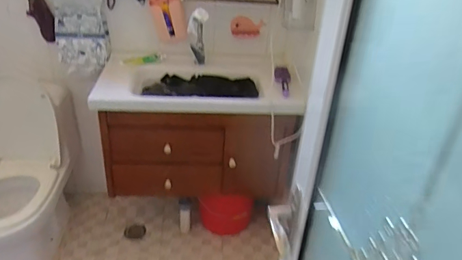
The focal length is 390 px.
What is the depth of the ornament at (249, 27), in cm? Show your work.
Edges: (230, 24), (260, 30)
Real size ~ 14.2 cm
Size in pixels = sqrt((260 - 230)**2 + (30 - 24)**2) = 31 px
Distance = focal length * real size / size in pixels = 390 * 14.2 / 31 = 178.6 cm
